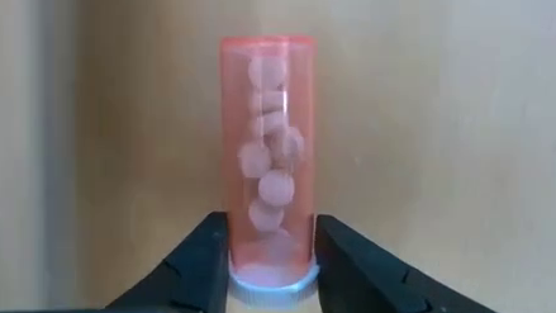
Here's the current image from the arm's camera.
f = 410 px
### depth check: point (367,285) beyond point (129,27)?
No

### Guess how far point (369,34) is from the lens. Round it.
4in

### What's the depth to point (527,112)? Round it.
4in

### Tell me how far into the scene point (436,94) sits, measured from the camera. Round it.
4in

